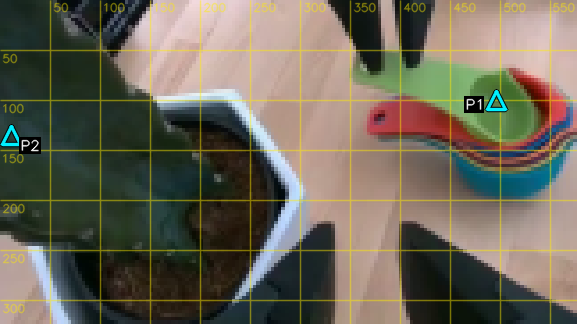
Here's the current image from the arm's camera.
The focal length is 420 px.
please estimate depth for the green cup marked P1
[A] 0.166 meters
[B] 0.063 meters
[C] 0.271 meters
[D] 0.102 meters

[C] 0.271 meters

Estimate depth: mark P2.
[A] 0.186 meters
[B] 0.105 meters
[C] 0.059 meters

[B] 0.105 meters

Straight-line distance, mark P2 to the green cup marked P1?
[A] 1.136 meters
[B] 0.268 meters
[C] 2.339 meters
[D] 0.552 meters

[B] 0.268 meters

